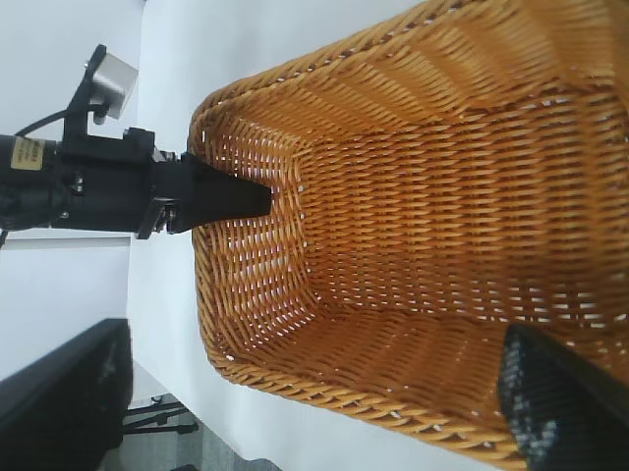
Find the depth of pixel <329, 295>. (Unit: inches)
Around 15.7 in.
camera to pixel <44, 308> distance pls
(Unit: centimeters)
77.3 cm.
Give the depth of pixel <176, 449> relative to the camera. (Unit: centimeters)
Roughly 222.0 cm.
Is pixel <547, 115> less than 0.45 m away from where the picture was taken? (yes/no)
yes
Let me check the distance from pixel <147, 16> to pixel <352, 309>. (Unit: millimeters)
About 582 mm apart.
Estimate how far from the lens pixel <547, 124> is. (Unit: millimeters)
About 272 mm from the camera.
